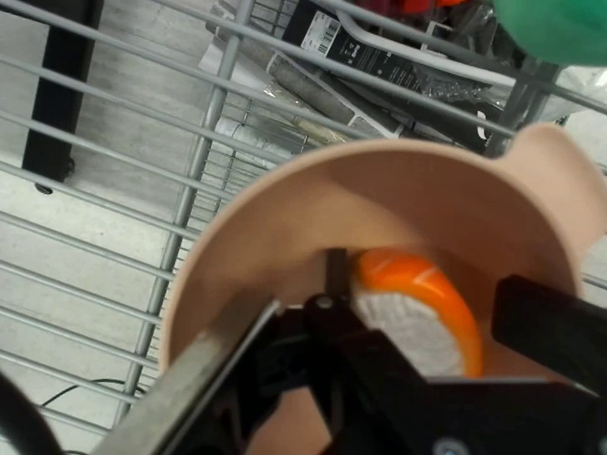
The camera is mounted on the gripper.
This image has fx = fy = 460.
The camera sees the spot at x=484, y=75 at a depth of 23 inches.
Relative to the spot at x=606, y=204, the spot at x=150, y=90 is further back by 29 inches.
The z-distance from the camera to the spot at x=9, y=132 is 36 inches.
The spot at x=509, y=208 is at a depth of 5 inches.
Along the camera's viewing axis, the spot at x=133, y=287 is 38 inches out.
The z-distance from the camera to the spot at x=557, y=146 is 5 inches.
